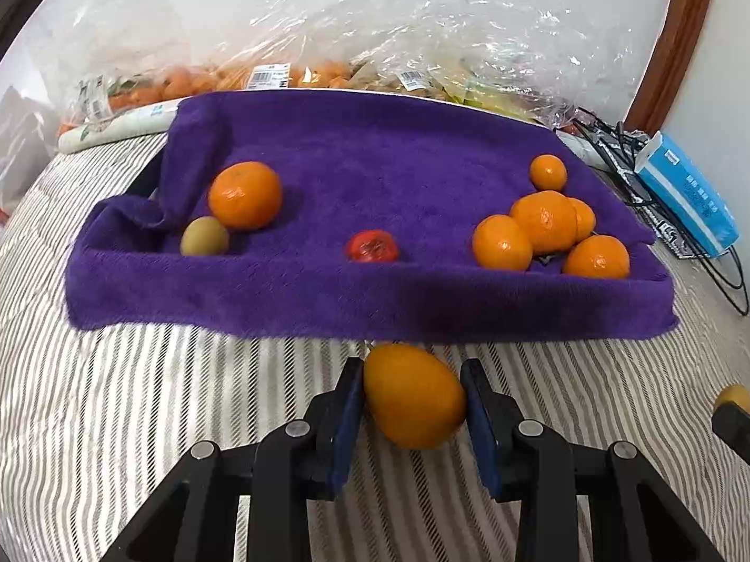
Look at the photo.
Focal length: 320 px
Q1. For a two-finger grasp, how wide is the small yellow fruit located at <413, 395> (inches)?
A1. The true width of the small yellow fruit located at <413, 395> is 1.3 in.

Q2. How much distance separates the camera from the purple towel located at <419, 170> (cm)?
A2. The purple towel located at <419, 170> sits 23.2 cm from the camera.

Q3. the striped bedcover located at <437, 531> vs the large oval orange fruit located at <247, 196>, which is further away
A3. Of the pair the striped bedcover located at <437, 531> and the large oval orange fruit located at <247, 196>, the one farther out is the large oval orange fruit.

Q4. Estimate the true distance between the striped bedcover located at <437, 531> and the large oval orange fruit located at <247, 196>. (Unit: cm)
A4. Straight-line distance, the striped bedcover located at <437, 531> to the large oval orange fruit located at <247, 196>: 17.3 cm.

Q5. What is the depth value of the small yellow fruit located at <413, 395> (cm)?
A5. In this image, the depth of the small yellow fruit located at <413, 395> is roughly 9.8 cm.

